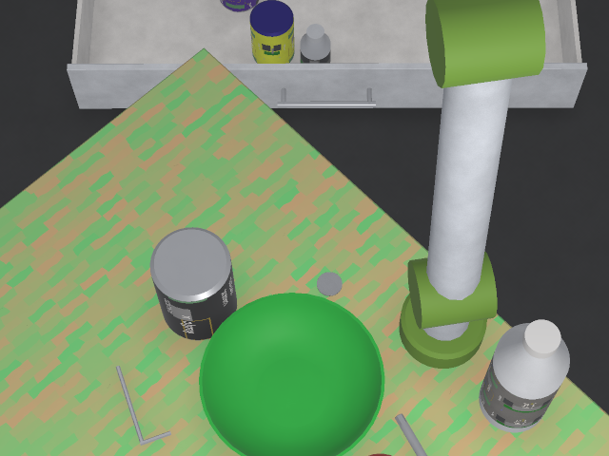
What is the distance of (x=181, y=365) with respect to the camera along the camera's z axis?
1221mm

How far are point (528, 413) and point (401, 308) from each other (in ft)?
0.58

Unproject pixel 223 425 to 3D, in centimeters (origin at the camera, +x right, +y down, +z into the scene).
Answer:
(-7.5, 18.3, 116.9)

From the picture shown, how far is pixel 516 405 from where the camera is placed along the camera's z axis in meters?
1.12

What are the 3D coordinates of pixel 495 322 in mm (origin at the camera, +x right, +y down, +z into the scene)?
(187, 93, 1238)

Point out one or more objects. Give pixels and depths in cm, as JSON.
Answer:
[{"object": "coin", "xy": [329, 283], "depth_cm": 125.4}, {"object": "hex key", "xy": [133, 413], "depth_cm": 119.7}]

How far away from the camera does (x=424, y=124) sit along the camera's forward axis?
85.40 inches

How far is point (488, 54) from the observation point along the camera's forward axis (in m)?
0.84

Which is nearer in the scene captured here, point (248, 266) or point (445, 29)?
point (445, 29)

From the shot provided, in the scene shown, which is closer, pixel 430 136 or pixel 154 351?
pixel 154 351

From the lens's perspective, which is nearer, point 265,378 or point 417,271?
point 417,271

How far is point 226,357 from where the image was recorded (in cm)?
120.3

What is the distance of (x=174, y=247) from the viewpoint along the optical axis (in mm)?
1153

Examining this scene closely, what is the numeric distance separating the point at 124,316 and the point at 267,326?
0.14 meters

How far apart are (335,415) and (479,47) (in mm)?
475

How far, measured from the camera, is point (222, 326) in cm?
119.1

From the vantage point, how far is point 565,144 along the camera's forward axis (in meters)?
2.15

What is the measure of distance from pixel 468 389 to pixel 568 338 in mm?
835
